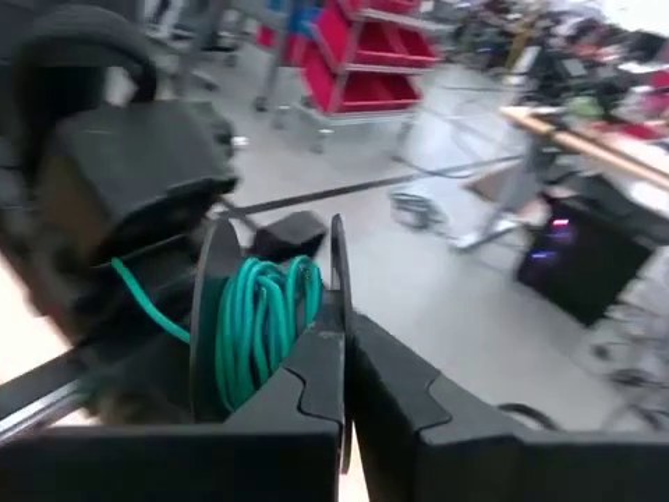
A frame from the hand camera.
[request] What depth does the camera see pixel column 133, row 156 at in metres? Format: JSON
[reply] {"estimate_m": 0.13}
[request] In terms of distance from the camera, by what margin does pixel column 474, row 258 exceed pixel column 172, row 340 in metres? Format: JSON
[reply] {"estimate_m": 2.37}
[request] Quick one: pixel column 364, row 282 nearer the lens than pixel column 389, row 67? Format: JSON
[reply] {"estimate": true}
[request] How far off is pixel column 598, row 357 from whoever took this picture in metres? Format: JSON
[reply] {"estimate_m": 2.09}
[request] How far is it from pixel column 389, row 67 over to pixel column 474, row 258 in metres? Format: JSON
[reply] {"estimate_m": 1.55}
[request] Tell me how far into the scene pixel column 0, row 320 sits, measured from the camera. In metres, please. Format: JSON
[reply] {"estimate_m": 0.43}
